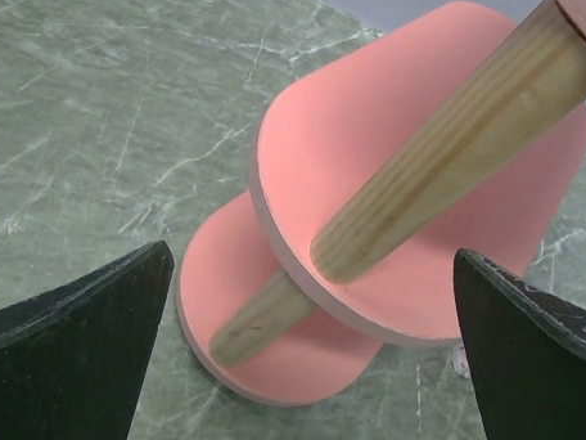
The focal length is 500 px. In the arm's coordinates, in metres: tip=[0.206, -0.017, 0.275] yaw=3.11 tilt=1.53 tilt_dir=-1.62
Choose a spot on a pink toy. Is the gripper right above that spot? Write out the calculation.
Pink toy: at (436, 142)
Spot straight below the gripper: (134, 429)
Gap right in the picture ≈ 0.035 m
Gap up in the picture ≈ 0.042 m
Picture right, in the arm's axes = (cos(yaw), sin(yaw)) = (cos(3.11), sin(3.11)) = (-1.000, 0.032)
Picture up, in the arm's axes = (-sin(yaw), cos(yaw)) = (-0.032, -1.000)
Move = gap right × picture right + gap up × picture up = 0.035 × (-1.000, 0.032) + 0.042 × (-0.032, -1.000) = (-0.036, -0.041) m
New position = tip + move = (0.206, -0.017) + (-0.036, -0.041) = (0.170, -0.058) m
Length of the move = √((-0.036)² + (-0.041)²) = 0.055 m
Lined up (within 0.02 m)? 0.055 ≥ 0.02, so no
